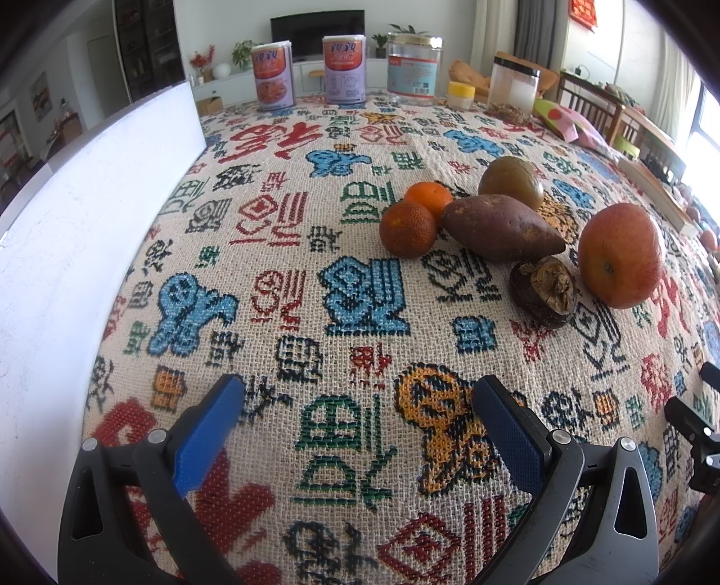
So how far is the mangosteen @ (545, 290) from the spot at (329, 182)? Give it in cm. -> That's roughly 17.3 centimetres.
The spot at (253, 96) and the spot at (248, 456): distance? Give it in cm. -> Close to 297.1 centimetres.
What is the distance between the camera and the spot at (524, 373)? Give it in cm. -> The depth is 11.1 centimetres.
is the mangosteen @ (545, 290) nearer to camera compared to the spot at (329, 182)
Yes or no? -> Yes.
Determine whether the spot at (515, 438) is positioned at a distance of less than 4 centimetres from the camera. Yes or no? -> No.
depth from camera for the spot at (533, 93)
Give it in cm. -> 30.6 centimetres, roughly.
